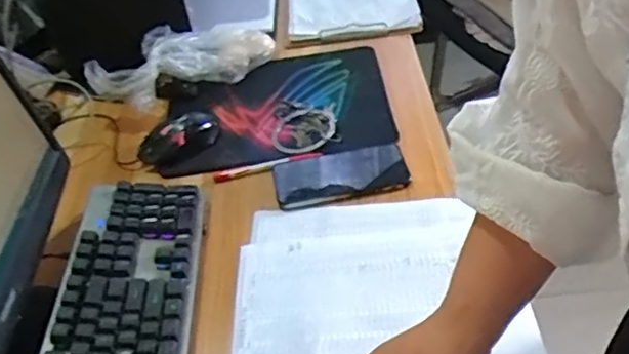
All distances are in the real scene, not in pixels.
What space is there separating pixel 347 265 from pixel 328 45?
45.6 centimetres

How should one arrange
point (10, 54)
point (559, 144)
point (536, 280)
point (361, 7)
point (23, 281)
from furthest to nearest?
point (361, 7)
point (10, 54)
point (23, 281)
point (536, 280)
point (559, 144)

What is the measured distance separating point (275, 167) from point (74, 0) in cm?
42.6

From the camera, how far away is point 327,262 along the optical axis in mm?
665

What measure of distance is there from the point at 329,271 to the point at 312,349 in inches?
3.75

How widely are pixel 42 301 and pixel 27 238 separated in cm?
8.1

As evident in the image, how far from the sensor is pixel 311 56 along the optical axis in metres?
0.969

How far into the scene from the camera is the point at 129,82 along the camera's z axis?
2.796ft

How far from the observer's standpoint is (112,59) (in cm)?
108.5

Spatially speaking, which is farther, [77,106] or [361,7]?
[361,7]

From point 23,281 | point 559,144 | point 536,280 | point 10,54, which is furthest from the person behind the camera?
point 10,54

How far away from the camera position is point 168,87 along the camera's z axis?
36.76 inches

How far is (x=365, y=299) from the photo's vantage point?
624 mm

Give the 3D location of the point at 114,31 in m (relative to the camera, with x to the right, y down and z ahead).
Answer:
(-0.329, -0.239, 1.018)

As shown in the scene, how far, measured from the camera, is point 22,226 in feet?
2.056

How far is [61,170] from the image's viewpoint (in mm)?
730

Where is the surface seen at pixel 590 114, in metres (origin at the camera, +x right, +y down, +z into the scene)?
(0.170, -0.038, 0.375)

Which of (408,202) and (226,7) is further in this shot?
(226,7)

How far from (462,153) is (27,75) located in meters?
0.784

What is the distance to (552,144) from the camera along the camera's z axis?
0.380 meters

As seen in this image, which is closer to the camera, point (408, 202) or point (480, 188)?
point (480, 188)

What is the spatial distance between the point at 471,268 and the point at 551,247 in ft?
0.180

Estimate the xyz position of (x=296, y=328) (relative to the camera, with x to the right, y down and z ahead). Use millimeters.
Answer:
(-18, 150, 606)
